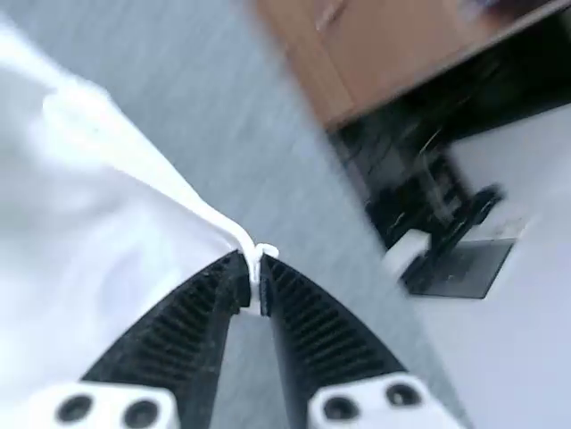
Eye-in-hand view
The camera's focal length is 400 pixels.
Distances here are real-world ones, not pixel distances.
d(pixel (x=376, y=28), pixel (x=459, y=147)): 65 centimetres
pixel (x=459, y=147) depth from viewpoint: 132 centimetres
estimated depth of pixel (x=426, y=92): 128 centimetres
